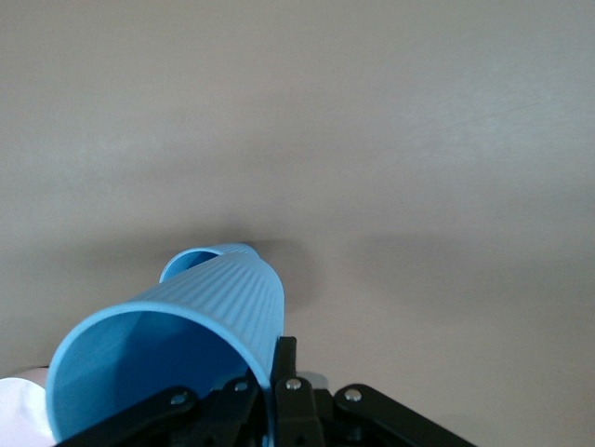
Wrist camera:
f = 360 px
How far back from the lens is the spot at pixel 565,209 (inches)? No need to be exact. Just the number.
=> 14
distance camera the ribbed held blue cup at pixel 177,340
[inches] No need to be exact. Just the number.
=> 8
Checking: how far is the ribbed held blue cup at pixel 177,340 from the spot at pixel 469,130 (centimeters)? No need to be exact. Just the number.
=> 33
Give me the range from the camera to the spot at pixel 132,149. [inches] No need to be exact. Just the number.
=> 16
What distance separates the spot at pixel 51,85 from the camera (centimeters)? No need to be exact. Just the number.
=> 41
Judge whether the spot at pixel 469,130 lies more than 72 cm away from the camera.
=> No.
